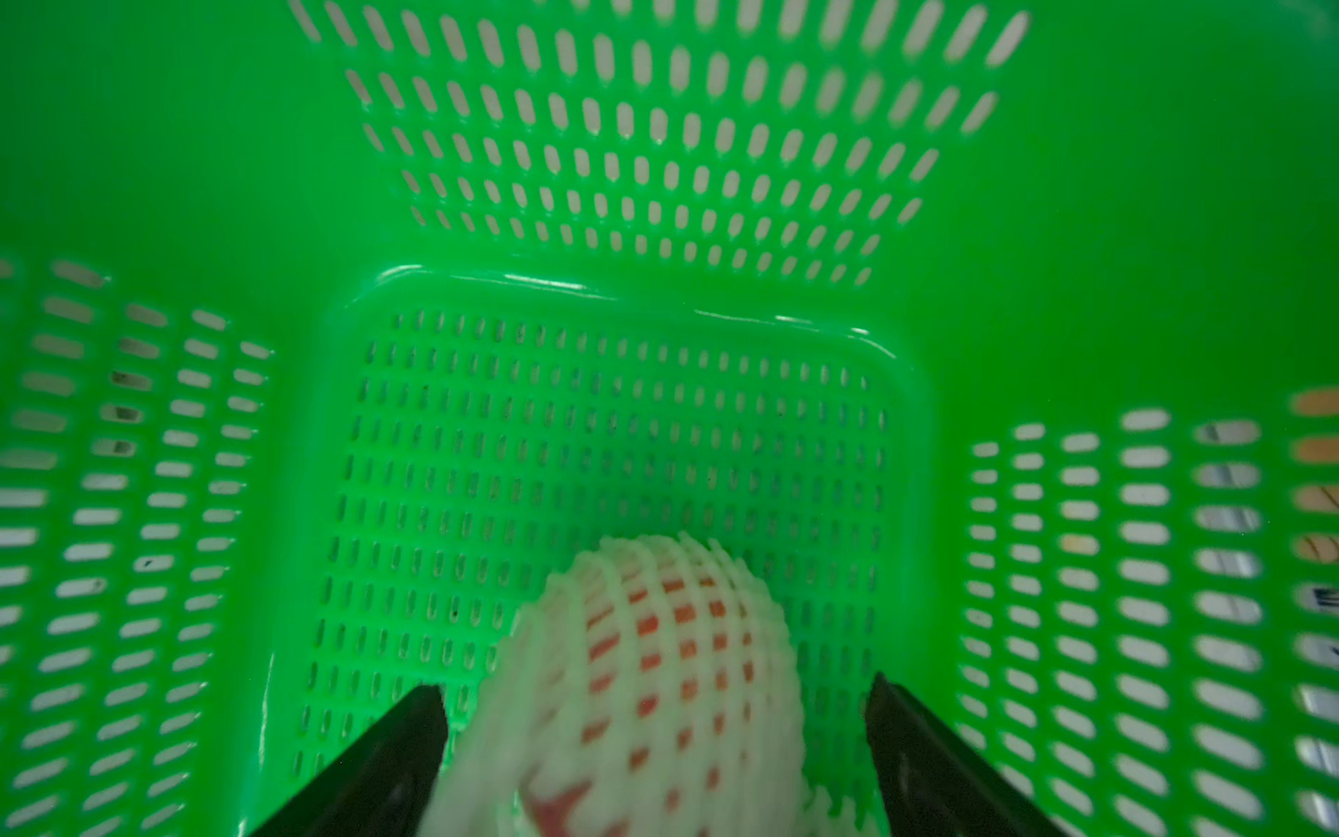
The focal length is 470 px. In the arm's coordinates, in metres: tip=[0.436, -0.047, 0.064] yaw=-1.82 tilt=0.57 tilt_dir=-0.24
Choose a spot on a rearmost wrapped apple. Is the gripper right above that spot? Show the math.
Rearmost wrapped apple: at (651, 638)
Going straight down, the gripper lands at: (660, 705)
Error right in the picture ≈ -0.002 m
Error up in the picture ≈ 0.011 m
Picture right, in the arm's axes = (cos(yaw), sin(yaw)) = (cos(-1.82), sin(-1.82)) = (-0.247, -0.969)
Picture up, in the arm's axes = (-sin(yaw), cos(yaw)) = (0.969, -0.247)
Move = error right × picture right + error up × picture up = -0.002 × (-0.247, -0.969) + 0.011 × (0.969, -0.247) = (0.011, -0.001) m
New position = tip + move = (0.436, -0.047) + (0.011, -0.001) = (0.447, -0.048) m
Distance to move = √(0.011² + (-0.001)²) = 0.011 m
Lined up (within 0.02 m)? 0.011 < 0.02, so yes
